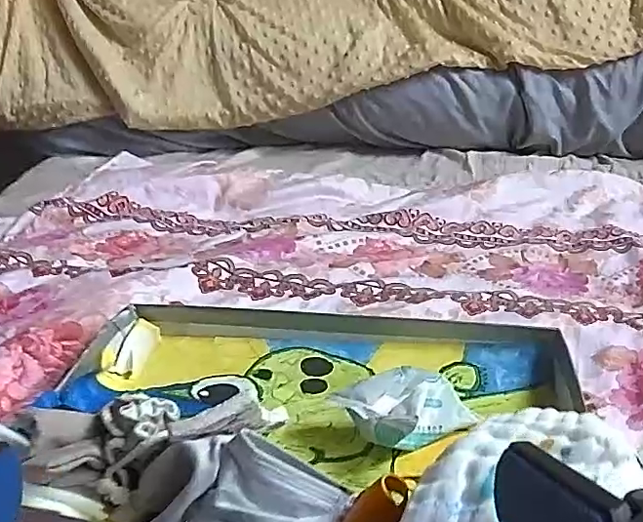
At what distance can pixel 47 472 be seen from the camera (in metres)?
0.436

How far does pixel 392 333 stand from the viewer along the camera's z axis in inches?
24.38

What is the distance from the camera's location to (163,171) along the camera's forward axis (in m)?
1.071

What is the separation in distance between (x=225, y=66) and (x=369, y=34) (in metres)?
0.220

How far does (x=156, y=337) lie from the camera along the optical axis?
2.102 ft

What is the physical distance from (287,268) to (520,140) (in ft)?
1.340

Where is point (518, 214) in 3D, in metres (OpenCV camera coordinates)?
(0.243, -0.059, 0.881)

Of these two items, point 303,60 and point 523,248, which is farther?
point 303,60

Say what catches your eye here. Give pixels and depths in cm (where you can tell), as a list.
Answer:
- grey rolled quilt (609, 108): 94.5 cm
- crumpled face mask (404, 406): 49.2 cm
- white padded cloth (481, 480)

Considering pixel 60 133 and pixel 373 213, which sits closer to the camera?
pixel 373 213

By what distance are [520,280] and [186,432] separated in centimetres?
42.4

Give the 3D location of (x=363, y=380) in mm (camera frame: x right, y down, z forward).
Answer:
(33, 92, 567)

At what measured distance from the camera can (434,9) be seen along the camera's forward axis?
3.441 feet

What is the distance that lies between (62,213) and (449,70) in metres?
0.566

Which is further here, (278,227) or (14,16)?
(14,16)

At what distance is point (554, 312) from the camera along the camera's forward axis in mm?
659

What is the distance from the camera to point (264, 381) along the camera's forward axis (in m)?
0.568

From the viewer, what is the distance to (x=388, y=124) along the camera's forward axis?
103.2cm
